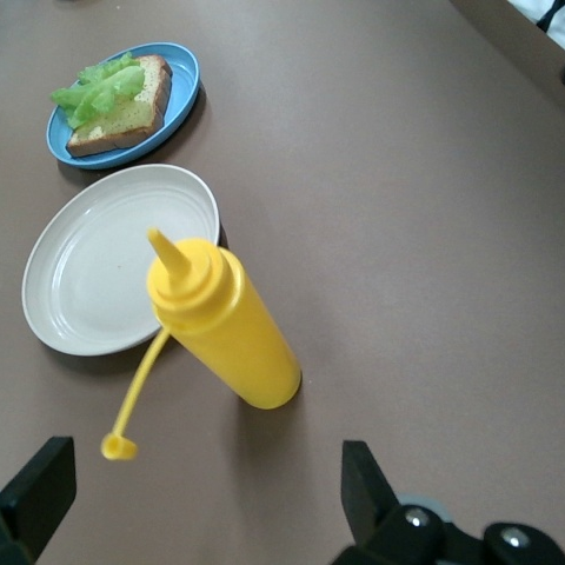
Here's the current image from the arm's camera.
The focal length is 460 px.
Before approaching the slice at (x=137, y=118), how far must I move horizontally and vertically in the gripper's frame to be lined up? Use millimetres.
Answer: Left 103 millimetres / up 203 millimetres
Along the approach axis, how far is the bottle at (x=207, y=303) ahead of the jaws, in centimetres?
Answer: 3.9 centimetres
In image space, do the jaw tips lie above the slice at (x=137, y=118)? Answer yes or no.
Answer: No
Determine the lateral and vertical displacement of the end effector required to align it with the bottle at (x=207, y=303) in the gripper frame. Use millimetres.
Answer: Left 4 millimetres / up 48 millimetres
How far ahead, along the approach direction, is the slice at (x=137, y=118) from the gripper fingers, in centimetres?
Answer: 36.4 centimetres
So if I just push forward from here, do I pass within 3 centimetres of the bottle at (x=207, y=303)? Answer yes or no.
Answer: No
